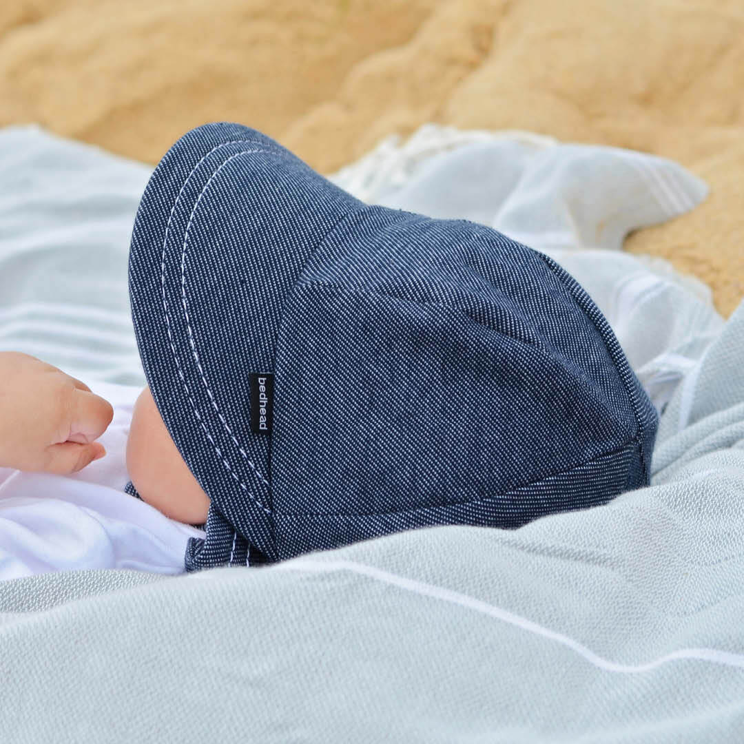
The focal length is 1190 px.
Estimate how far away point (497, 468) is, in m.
0.42
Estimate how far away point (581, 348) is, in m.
0.43
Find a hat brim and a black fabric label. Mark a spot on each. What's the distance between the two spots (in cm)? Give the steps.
Hat brim: at (224, 299), depth ≈ 43.9 cm
Black fabric label: at (261, 402), depth ≈ 43.0 cm
Difference across the image ≈ 4.1 cm
Depth difference = 43.9 − 43.0 = 0.9 cm
Straight-line distance = √(difference across the image² + depth difference²) = √(4.1² + 0.9²) = 4.2 cm
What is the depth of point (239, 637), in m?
0.35
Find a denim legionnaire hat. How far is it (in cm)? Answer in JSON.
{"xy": [364, 362], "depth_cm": 42.2}
